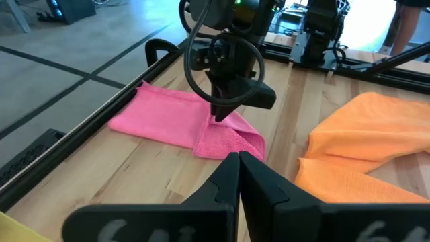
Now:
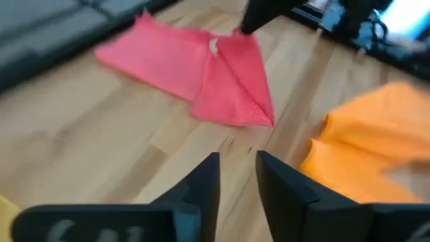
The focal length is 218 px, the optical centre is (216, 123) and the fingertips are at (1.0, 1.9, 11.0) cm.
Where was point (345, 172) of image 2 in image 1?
[333, 180]
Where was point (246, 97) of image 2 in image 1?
[237, 135]
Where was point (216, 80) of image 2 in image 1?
[210, 127]
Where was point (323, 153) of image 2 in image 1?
[311, 168]
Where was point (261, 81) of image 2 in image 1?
[246, 122]
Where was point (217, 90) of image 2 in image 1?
[212, 134]
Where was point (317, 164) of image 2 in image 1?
[307, 179]
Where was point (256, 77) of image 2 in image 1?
[242, 119]
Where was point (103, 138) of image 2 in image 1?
[129, 192]
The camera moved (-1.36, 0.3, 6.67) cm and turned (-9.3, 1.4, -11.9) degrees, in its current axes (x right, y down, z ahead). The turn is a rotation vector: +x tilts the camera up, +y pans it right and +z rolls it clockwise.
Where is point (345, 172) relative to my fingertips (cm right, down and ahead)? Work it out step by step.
Same point in image 1: (333, 180)
Lens distortion: small
With the camera's turn undone = (333, 180) rotated by (9.3, -1.4, 11.9) degrees = (312, 164)
Disparity in x = 312 - 345 = -33 px
Pixels from centre = 312 - 216 = 96 px
Depth = (focal length × move right - pixels from centre × move ahead) / disparity = (218 × (-1.36) - 96 × 6.67) / (-33) = (-296.48 - 640.32) / (-33) = -936.8 / (-33) = 28.4 cm
Right of the camera = (x - centre x) × depth / focal length = (345 - 216) × 28.4 / 218 = 16.8 cm
Down from the camera = (y - centre y) × depth / focal length = (172 - 123) × 28.4 / 218 = 6.4 cm
From the fingertips = (right, down, depth) - fingertips = (16.8, 6.4, 28.4) - (1.0, 1.9, 11.0) = (15.8, 4.5, 17.4) cm
If I closed now, would that point be between the fingertips? no
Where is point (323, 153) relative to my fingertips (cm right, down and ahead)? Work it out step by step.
Same point in image 1: (311, 168)
Lens distortion: small
With the camera's turn undone = (311, 168) rotated by (9.3, -1.4, 11.9) degrees = (295, 149)
Disparity in x = 295 - 323 = -28 px
Pixels from centre = 295 - 216 = 79 px
Depth = (focal length × move right - pixels from centre × move ahead) / disparity = (218 × (-1.36) - 79 × 6.67) / (-28) = (-296.48 - 526.93) / (-28) = -823.41 / (-28) = 29.4 cm
Right of the camera = (x - centre x) × depth / focal length = (323 - 216) × 29.4 / 218 = 14.4 cm
Down from the camera = (y - centre y) × depth / focal length = (153 - 123) × 29.4 / 218 = 4.0 cm
From the fingertips = (right, down, depth) - fingertips = (14.4, 4.0, 29.4) - (1.0, 1.9, 11.0) = (13.4, 2.1, 18.4) cm
If I closed now, would that point be between the fingertips? no
